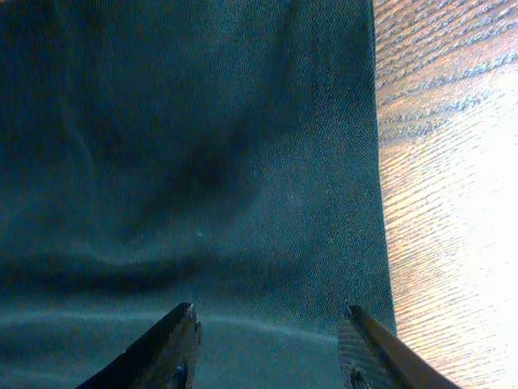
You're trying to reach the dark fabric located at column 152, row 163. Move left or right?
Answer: left
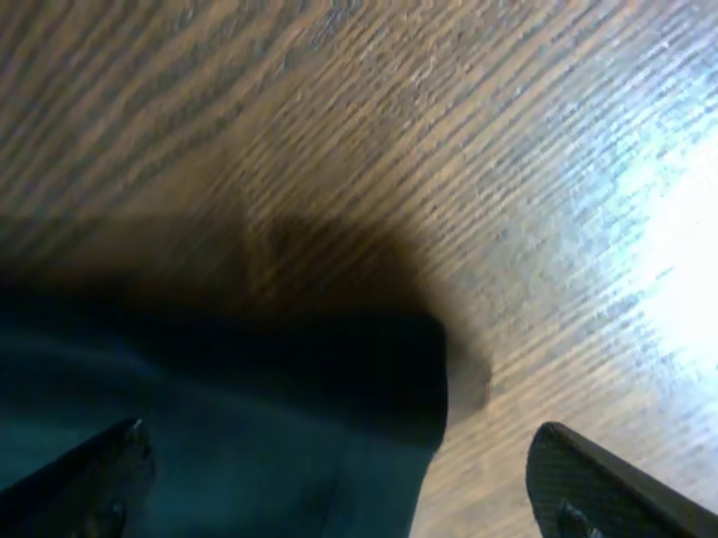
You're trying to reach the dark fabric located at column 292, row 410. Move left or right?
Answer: left
